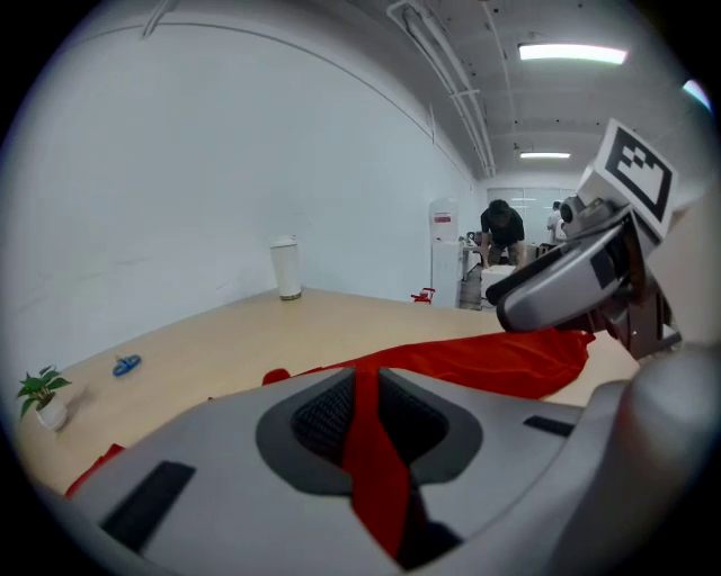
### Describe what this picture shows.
A robot gripper holds part of a red cloth over a light wooden table with a few small items on it, while another gripper and some people can be seen to the right.

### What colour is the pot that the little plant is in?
The plant's pot is white.

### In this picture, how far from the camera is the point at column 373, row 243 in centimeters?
108.5

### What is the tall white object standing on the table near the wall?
It is a tall white cup with a lid.

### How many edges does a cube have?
A cube has twelve edges.

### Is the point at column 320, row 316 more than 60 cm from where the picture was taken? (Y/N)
N.

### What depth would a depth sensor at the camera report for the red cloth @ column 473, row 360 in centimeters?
18.6

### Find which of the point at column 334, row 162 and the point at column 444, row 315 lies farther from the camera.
point at column 334, row 162

